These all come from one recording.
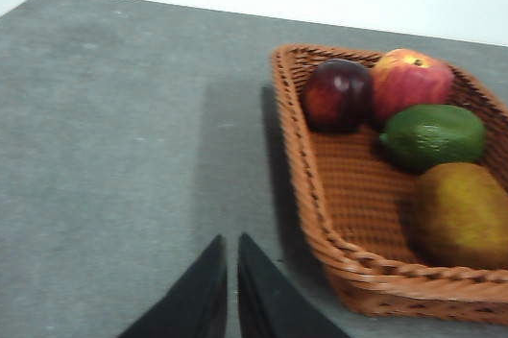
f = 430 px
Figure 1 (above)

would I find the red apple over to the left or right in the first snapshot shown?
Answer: Right.
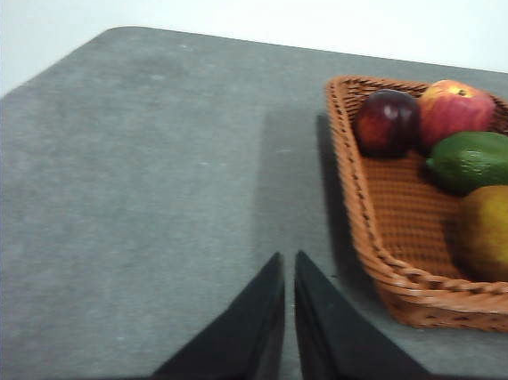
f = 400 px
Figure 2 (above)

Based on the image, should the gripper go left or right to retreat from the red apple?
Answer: Left.
